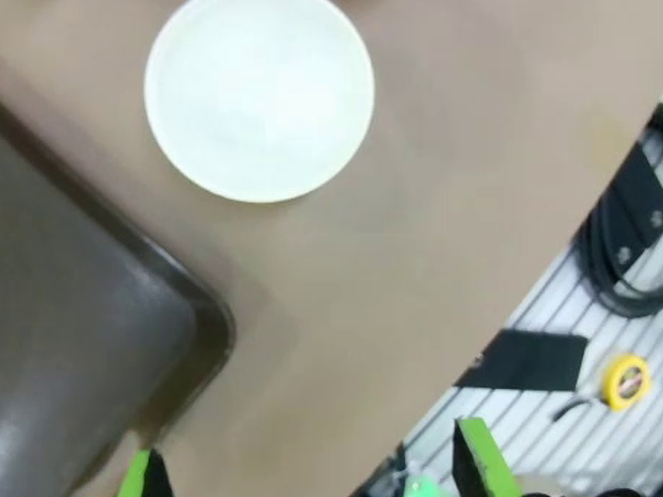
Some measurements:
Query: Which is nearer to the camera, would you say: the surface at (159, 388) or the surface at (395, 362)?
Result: It's the surface at (159, 388).
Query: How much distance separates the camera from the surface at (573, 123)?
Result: It's 37.4 centimeters away.
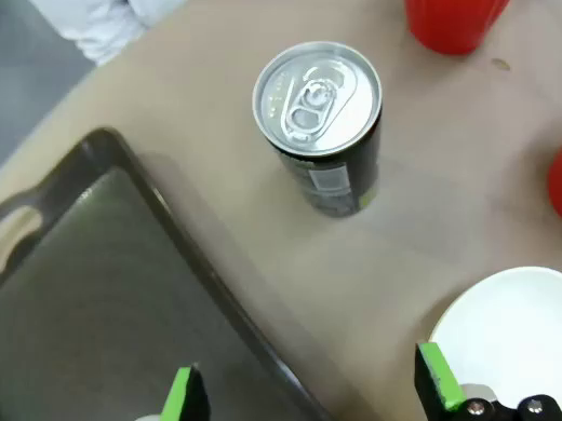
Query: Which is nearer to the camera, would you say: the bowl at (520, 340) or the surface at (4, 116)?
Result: It's the bowl at (520, 340).
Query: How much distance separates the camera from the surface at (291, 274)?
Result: It's 24.3 centimeters away.
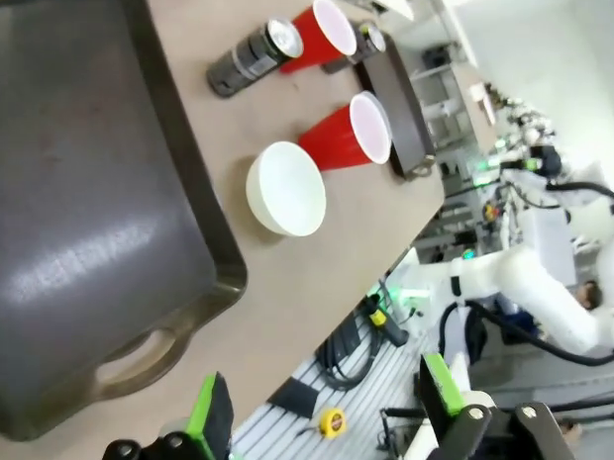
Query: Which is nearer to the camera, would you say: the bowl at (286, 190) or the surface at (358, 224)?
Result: It's the bowl at (286, 190).
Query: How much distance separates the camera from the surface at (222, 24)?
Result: It's 42.0 centimeters away.
